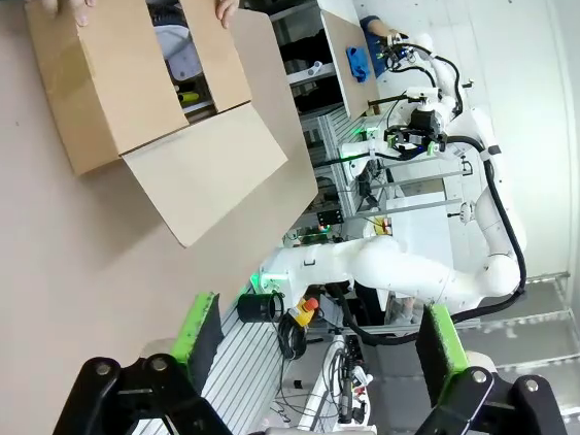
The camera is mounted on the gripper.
Between the box near (98, 74) and the spot at (575, 316), the one that lies farther from the camera is the spot at (575, 316).
The spot at (200, 181) and the box near (98, 74) are 7.9 in apart.
From where the picture was taken, the spot at (257, 176) is about 24.3 in away.
distance from the spot at (485, 414) to the spot at (575, 316) is roughly 177.2 in
The spot at (200, 181) lies at roughly 19.5 in from the camera.
Of the spot at (413, 169) and the spot at (485, 414), the one with the larger depth is the spot at (413, 169).
A straight line from the spot at (372, 174) to the spot at (320, 257) would be 57.0 in long.
From the lens, the spot at (372, 174) is about 92.1 in away.
